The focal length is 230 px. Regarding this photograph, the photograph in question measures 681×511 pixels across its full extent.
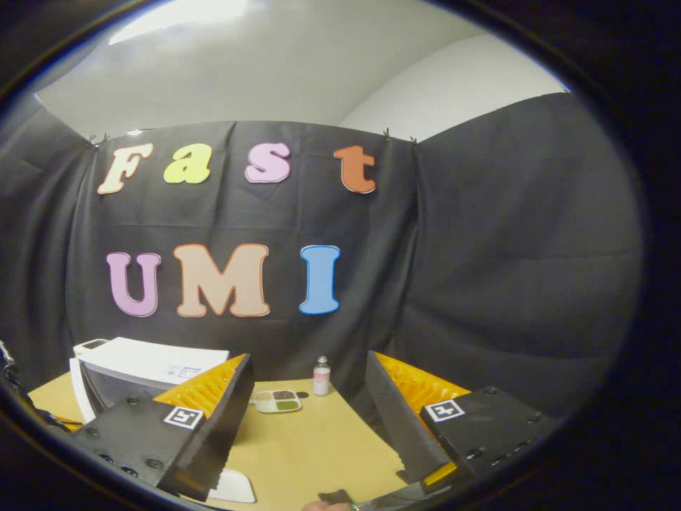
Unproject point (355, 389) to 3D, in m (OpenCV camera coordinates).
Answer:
(0.116, 0.833, 1.058)

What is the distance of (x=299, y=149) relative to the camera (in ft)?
3.156

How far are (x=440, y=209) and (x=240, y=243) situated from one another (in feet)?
2.989

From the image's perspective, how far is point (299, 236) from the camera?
93.9 cm

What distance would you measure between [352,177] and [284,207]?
0.375 metres

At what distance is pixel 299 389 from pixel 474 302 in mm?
771

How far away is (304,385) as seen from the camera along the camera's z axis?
29.93 inches

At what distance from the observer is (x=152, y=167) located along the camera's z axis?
26.77 inches

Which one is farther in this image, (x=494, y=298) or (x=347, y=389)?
(x=347, y=389)

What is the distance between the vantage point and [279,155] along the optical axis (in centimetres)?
91.9

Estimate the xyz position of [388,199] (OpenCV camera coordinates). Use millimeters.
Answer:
(246, -313, 1091)

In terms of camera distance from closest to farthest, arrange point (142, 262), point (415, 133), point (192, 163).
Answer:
point (142, 262) < point (192, 163) < point (415, 133)

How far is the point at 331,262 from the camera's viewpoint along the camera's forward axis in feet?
3.233

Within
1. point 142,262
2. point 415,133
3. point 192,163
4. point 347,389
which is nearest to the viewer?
point 142,262

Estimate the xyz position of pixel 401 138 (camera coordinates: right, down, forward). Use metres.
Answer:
(0.426, -0.857, 1.264)

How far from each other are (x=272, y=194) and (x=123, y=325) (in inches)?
37.05

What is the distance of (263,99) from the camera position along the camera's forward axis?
170.6 cm

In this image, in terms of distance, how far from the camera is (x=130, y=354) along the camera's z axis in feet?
1.318

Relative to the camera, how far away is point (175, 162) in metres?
0.724

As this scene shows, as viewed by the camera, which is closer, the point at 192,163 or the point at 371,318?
the point at 192,163

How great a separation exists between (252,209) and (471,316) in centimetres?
100.4

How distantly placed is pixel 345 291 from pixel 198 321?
2.143 ft
